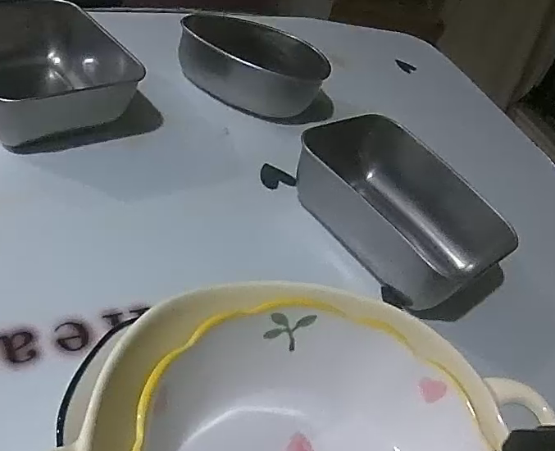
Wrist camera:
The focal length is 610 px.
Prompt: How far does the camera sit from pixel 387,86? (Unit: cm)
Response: 58.8

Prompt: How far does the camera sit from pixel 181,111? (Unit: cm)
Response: 43.5

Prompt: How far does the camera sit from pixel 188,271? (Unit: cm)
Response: 32.2

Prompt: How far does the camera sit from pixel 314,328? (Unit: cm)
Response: 23.9

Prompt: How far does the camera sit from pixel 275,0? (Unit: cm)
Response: 217.1

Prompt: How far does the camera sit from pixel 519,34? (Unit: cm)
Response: 248.2

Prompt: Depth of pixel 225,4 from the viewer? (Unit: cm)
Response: 199.3

